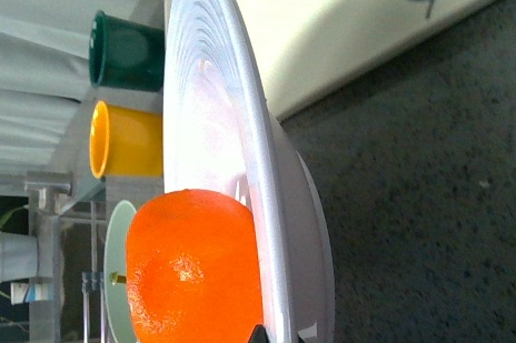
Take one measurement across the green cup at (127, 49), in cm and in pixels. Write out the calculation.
Actual span ≈ 6.3 cm
Opposite edges: (124, 87), (130, 22)
Span in the image = √((130 − 124)² + (87 − 22)²) = 65 px
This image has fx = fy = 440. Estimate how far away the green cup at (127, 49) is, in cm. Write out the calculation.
Depth = focal length × actual span / span in the image = 440 × 6.3 / 65 = 42.6 cm
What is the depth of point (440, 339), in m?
0.18
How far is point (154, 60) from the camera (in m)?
0.45
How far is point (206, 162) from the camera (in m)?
0.23
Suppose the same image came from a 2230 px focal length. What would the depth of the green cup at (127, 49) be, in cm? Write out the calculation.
Depth = focal length × actual span / span in the image = 2230 × 6.3 / 65 = 216.1 cm
